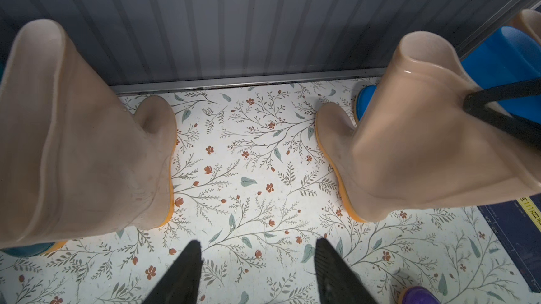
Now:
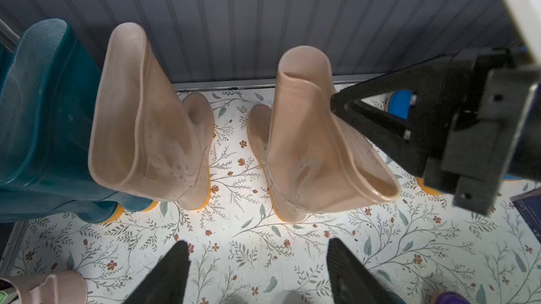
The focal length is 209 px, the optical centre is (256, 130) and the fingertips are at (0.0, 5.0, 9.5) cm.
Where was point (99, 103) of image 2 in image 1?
out of view
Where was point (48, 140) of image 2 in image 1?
out of view
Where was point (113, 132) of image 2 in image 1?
[17, 165]
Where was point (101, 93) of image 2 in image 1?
out of view
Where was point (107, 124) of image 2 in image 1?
[8, 154]
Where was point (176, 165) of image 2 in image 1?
[120, 185]
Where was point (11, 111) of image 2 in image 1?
out of view
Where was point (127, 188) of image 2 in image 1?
[33, 240]
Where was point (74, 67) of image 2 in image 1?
out of view
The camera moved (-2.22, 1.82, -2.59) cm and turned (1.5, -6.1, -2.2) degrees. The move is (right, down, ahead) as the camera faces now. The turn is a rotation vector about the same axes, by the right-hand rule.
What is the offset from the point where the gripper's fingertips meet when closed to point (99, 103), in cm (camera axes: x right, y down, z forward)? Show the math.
Match in image 1: out of view, so can't triangulate
Depth ≈ 18.3 cm
Right of the camera ≈ -13.8 cm
Down from the camera ≈ -2.2 cm
Offset = (right, down, depth) − fingertips = (-13.8, -2.2, 18.3) − (0.0, 5.0, 9.5) = (-13.8, -7.2, 8.8) cm
Would the fingertips close on that exact spot? no
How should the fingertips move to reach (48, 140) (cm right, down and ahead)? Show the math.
Match in image 1: out of view, so can't triangulate
Depth ≈ 17.6 cm
Right of the camera = (x − centre x) × depth ÷ focal length = (48 − 256) × 17.6 ÷ 209 = -17.5 cm
Down from the camera = (y − centre y) × depth ÷ focal length = (140 − 130) × 17.6 ÷ 209 = 0.8 cm
Offset = (right, down, depth) − fingertips = (-17.5, 0.8, 17.6) − (0.0, 5.0, 9.5) = (-17.5, -4.2, 8.1) cm
Would the fingertips close on that exact spot? no
